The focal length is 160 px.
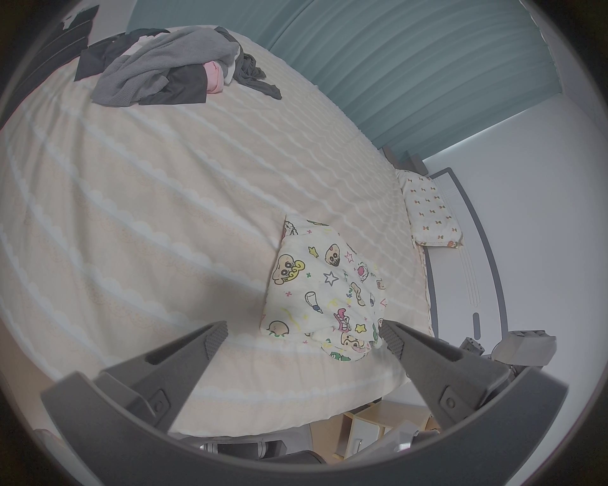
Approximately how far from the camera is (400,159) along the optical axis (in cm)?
146.8

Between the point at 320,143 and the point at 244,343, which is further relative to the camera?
the point at 320,143

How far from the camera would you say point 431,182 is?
1.078 meters

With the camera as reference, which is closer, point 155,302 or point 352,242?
point 155,302

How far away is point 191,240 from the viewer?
186 millimetres

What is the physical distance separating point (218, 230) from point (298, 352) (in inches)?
8.73

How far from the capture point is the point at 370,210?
1.841 ft

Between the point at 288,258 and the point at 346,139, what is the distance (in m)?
0.724

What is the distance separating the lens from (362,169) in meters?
0.671

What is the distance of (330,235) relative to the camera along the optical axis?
299mm

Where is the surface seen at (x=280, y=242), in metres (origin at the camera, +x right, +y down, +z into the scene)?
(-0.038, 0.000, 0.276)

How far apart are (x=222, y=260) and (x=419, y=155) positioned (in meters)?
1.975

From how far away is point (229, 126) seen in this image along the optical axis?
28.0 centimetres

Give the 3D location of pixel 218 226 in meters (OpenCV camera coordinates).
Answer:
(-0.120, -0.023, 0.216)

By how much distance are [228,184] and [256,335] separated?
0.233m

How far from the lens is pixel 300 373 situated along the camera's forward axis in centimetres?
21.8

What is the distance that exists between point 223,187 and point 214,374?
0.263 meters

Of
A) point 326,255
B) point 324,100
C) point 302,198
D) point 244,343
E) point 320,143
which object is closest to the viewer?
point 244,343

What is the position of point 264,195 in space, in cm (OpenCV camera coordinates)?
(-6.9, -8.6, 28.5)

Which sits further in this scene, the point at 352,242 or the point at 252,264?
the point at 352,242

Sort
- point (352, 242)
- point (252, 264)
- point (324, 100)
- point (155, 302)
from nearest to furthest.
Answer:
point (155, 302) → point (252, 264) → point (352, 242) → point (324, 100)

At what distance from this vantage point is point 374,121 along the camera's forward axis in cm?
116.1

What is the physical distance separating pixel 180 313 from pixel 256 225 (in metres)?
0.165
